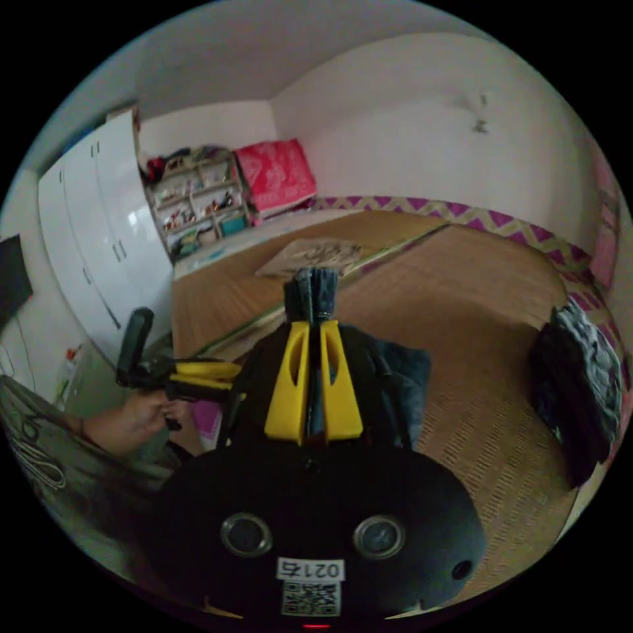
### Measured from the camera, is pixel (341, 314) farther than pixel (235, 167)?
No

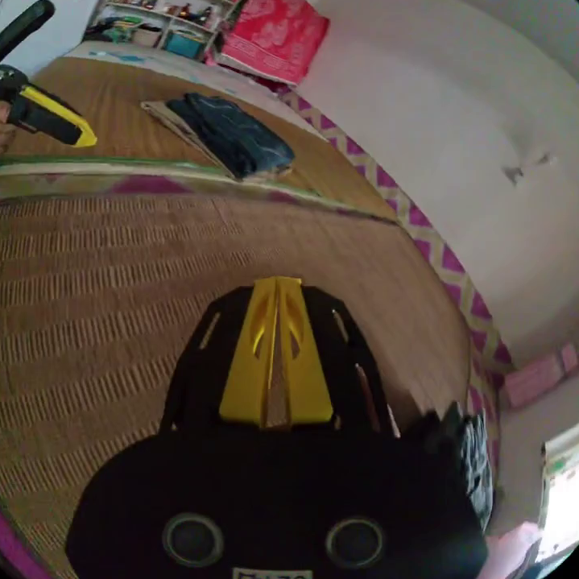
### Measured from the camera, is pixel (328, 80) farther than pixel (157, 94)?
Yes

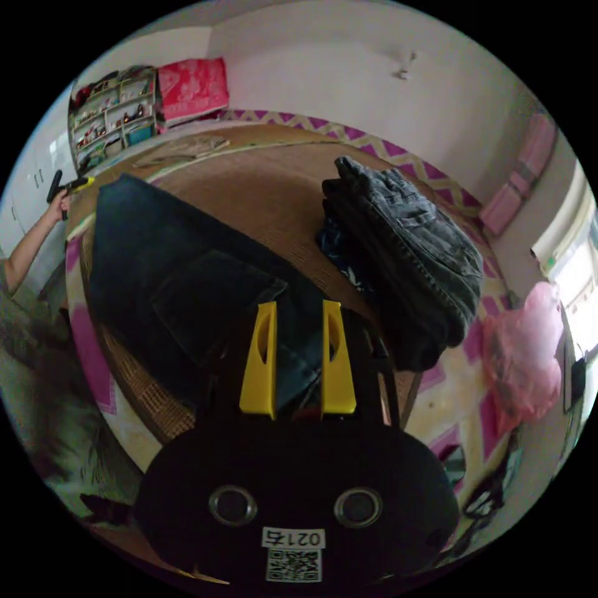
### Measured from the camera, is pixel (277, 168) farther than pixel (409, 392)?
Yes

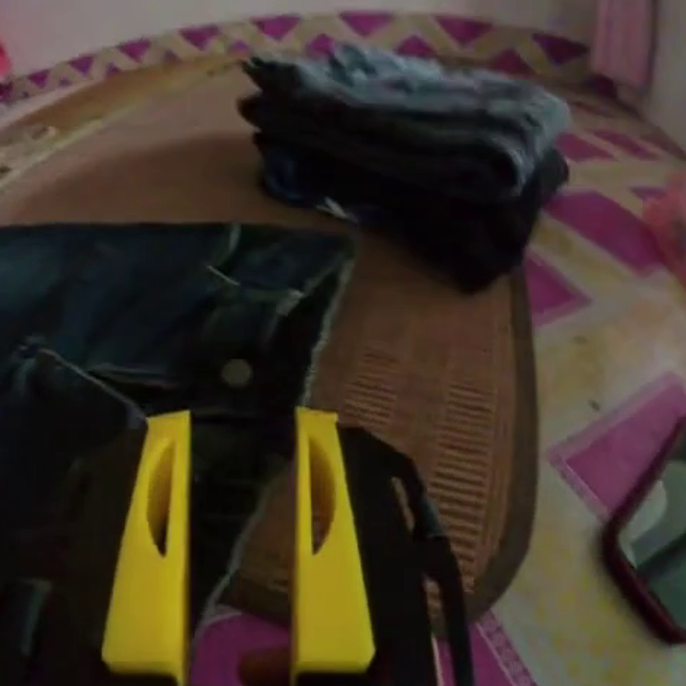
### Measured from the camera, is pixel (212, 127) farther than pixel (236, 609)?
Yes

